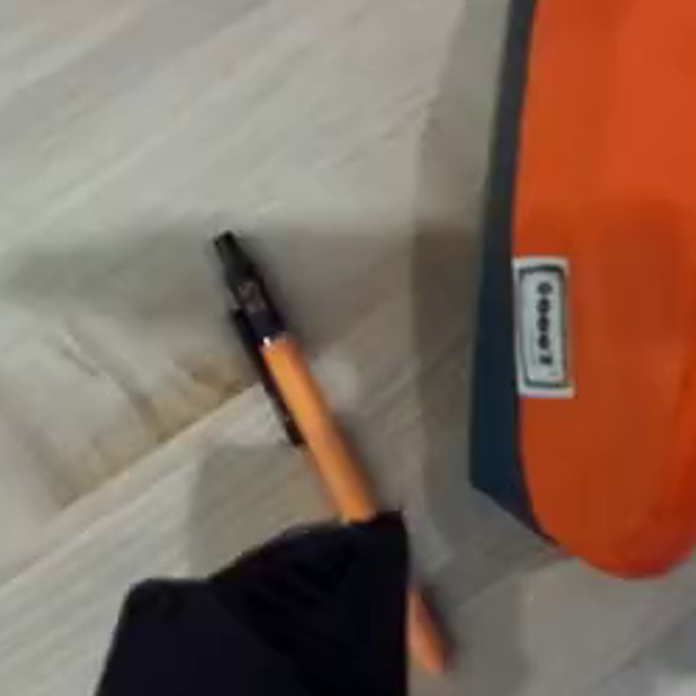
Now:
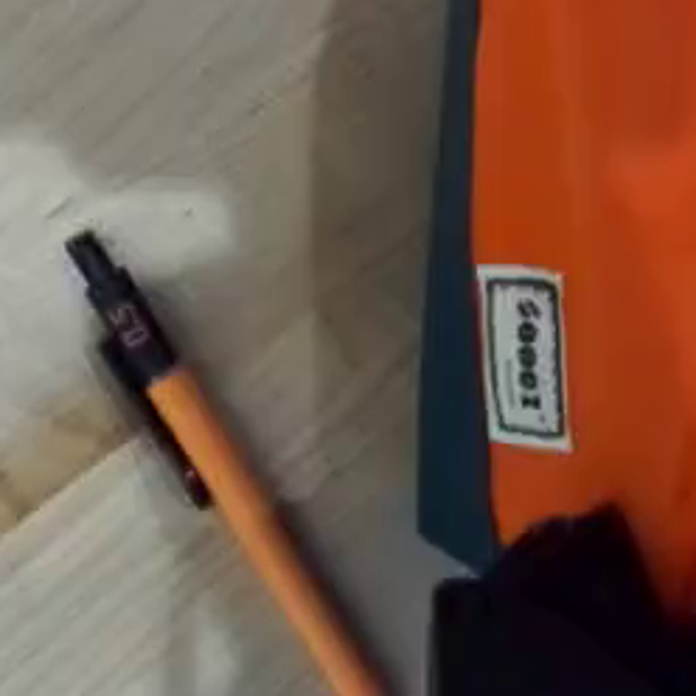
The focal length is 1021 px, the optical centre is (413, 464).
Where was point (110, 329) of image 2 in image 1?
[239, 302]
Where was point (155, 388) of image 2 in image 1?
[266, 349]
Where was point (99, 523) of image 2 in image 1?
[219, 453]
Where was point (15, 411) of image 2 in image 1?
[166, 360]
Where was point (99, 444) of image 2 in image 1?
[223, 391]
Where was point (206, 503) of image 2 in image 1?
[298, 442]
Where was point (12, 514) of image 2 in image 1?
[155, 440]
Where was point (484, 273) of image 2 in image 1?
[517, 265]
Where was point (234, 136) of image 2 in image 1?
[339, 173]
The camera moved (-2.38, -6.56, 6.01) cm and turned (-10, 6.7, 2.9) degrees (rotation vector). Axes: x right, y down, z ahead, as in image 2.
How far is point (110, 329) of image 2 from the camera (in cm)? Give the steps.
Same point in image 1: (239, 302)
Lens distortion: small
Corrected for the turn = (239, 302) rotated by (10, -6.7, -2.9) degrees = (89, 117)
Shift in y = 117 − 329 = -212 px
Pixels from centre = 117 − 464 = -347 px
Depth = (focal length × move down − pixels from centre × move ahead) ÷ shift = (1021 × (-6.56) − (-347) × 6.01) ÷ (-212) = (-6697.76 − (-2085.47)) ÷ (-212) = -4612.29 ÷ (-212) = 21.8 cm
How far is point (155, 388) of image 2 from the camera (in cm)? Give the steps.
Same point in image 1: (266, 349)
Lens distortion: small
Corrected for the turn = (266, 349) rotated by (10, -6.7, -2.9) degrees = (123, 169)
Shift in y = 169 − 388 = -219 px
Pixels from centre = 169 − 464 = -295 px
Depth = (focal length × move down − pixels from centre × move ahead) ÷ shift = (1021 × (-6.56) − (-295) × 6.01) ÷ (-219) = (-6697.76 − (-1772.95)) ÷ (-219) = -4924.81 ÷ (-219) = 22.5 cm
